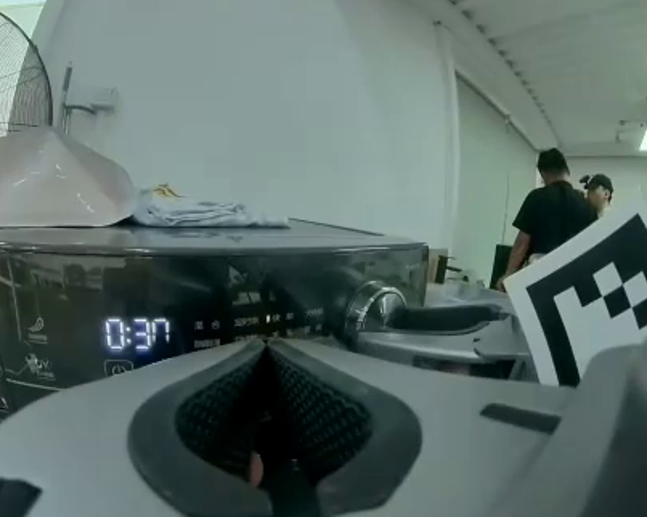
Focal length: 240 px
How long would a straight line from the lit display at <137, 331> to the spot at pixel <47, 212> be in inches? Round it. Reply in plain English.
Best guess: 5 in.
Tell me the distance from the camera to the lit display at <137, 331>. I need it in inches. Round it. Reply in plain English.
4 in, roughly.
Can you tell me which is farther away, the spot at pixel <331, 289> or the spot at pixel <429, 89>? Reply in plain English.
The spot at pixel <429, 89> is farther.
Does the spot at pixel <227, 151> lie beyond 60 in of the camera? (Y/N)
N
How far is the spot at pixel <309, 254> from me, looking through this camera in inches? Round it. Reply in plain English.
I'd say 7 in.
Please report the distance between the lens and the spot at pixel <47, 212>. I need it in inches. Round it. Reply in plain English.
Roughly 4 in.
